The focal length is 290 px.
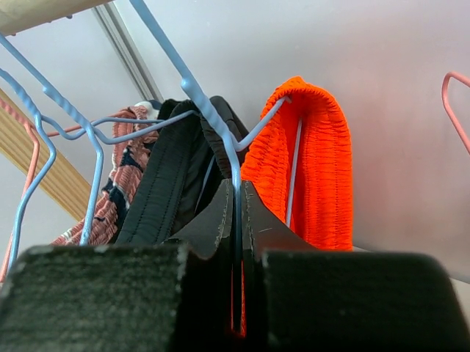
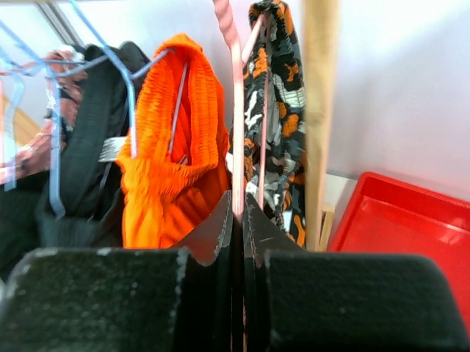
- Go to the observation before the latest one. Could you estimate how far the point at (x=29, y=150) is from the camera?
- 359 mm
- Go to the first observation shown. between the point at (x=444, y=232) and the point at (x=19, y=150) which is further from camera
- the point at (x=444, y=232)
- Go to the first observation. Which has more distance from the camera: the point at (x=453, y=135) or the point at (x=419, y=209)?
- the point at (x=419, y=209)
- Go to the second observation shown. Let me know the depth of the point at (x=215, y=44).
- 532 mm
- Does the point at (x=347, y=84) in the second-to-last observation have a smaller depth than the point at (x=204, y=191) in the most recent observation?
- yes
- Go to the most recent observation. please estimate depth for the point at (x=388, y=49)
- 420 mm
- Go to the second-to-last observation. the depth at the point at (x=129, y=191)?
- 357 mm
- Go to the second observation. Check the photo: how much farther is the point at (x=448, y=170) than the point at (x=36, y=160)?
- 192 mm
